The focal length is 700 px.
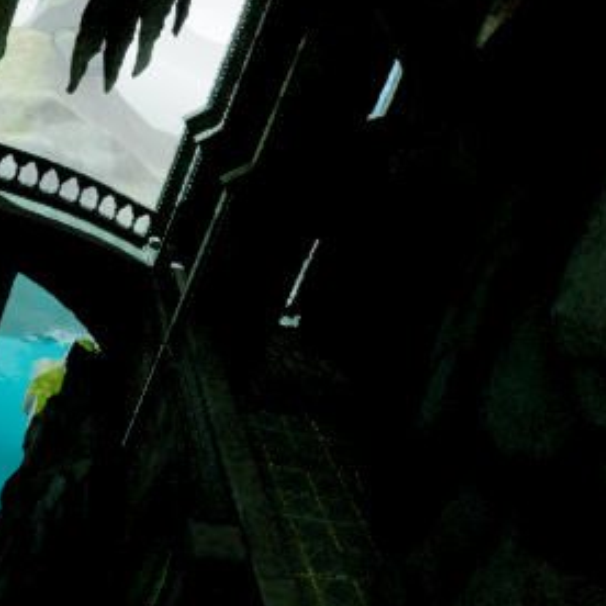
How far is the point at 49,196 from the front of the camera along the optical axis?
28.5m

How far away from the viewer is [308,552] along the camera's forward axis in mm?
14093

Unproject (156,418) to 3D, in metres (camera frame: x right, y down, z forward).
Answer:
(-3.82, 3.27, 20.78)

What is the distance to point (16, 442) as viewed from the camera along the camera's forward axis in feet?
125

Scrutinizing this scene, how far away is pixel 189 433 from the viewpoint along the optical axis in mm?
17247

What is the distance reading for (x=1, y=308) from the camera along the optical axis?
30149 mm

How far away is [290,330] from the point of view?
85.0 feet

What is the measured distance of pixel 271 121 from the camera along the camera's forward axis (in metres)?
19.8

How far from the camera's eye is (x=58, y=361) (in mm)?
45880

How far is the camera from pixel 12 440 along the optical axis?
125ft
